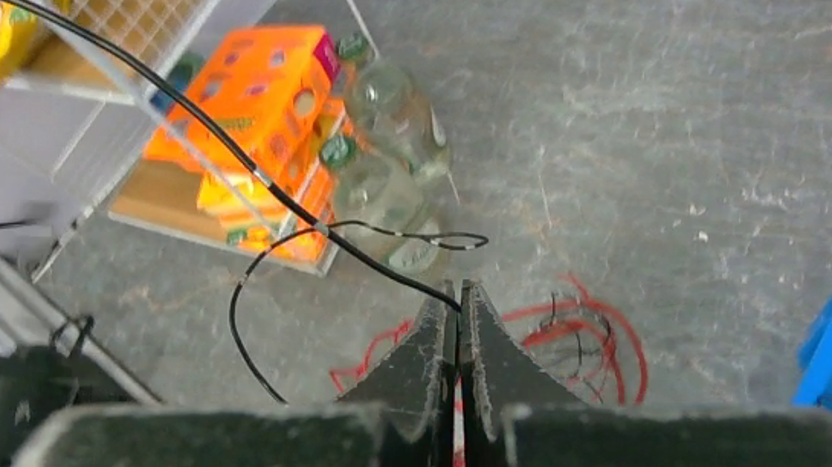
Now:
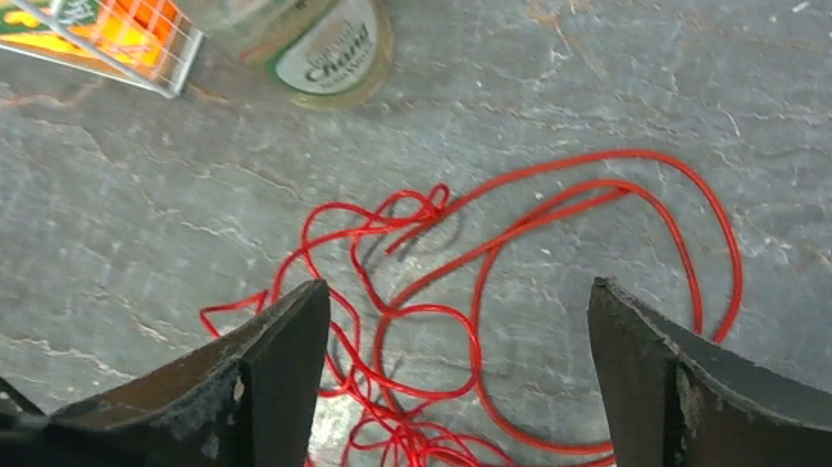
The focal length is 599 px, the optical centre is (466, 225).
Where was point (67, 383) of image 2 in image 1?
hidden
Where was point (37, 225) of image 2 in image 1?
[237, 349]
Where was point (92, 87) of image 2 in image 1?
[276, 271]
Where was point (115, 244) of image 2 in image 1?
[282, 361]
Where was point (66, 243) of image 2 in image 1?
[253, 359]
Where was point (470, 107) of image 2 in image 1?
[492, 280]
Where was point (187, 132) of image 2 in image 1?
[329, 296]
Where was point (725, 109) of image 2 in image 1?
[636, 279]
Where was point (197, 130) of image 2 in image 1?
[335, 294]
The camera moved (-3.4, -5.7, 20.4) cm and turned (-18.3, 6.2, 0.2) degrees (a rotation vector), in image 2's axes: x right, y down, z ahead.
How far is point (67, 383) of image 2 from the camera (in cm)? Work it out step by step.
Same point in image 1: hidden, so can't triangulate
Estimated depth ≈ 29.8 cm
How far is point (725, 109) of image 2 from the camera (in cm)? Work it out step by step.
Same point in image 1: (636, 279)
Lens distortion: small
Corrected for the turn = (636, 279) rotated by (18.3, -6.2, -0.2) degrees = (570, 85)
Shift in x = 570 - 725 = -155 px
Pixels from centre = 570 - 466 = 104 px
Depth = (focal length * move right - pixels from centre * move ahead) / shift = (599 * (-3.4) - 104 * 20.4) / (-155) = (-2036.6 - 2121.6) / (-155) = -4158.2 / (-155) = 26.8 cm
